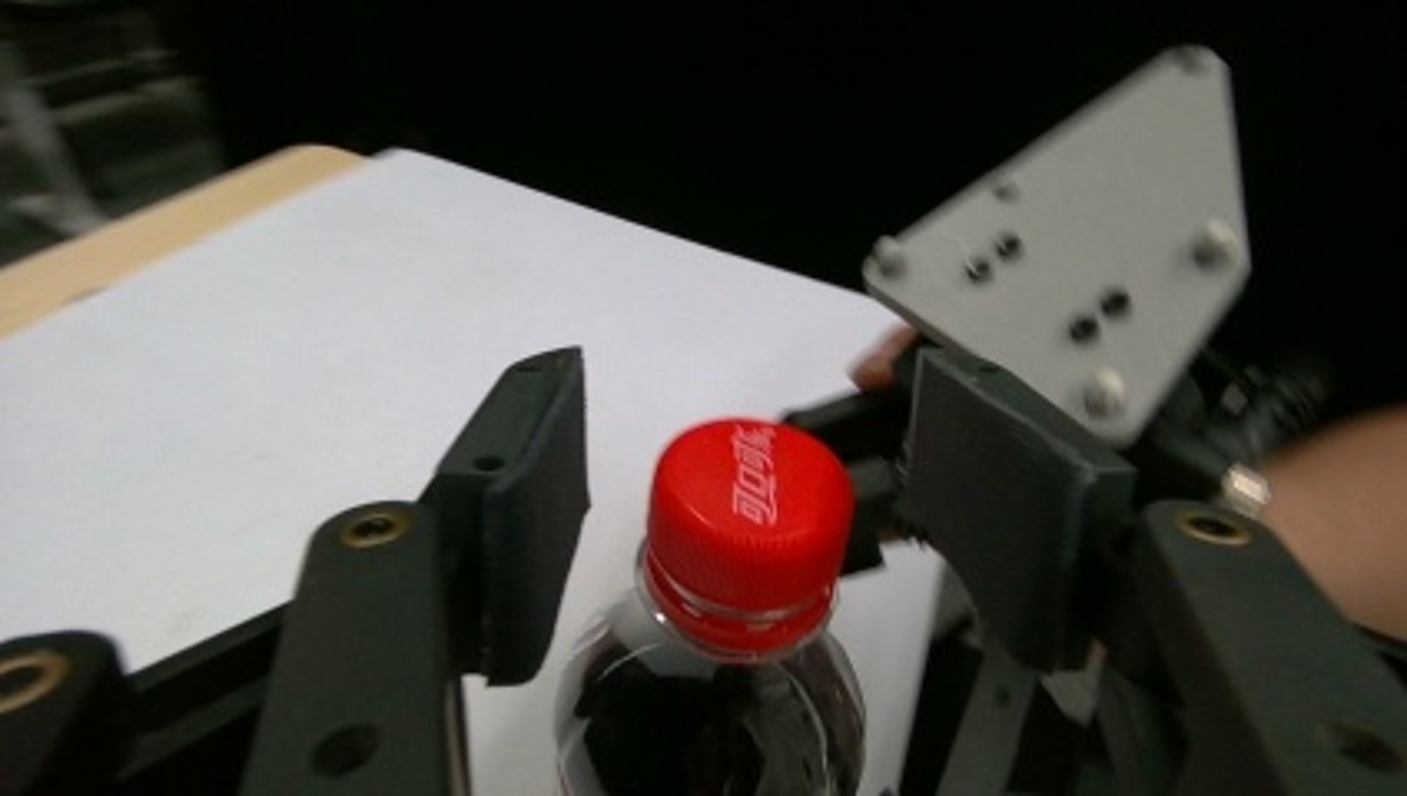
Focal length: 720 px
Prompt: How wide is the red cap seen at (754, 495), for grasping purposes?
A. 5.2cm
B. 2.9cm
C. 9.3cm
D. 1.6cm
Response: B

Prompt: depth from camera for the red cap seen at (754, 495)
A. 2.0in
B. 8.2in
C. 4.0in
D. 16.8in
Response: C

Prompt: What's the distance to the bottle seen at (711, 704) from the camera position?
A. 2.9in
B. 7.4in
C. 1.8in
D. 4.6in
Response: D

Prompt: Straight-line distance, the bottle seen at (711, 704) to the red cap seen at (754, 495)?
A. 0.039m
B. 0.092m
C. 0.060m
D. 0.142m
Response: A

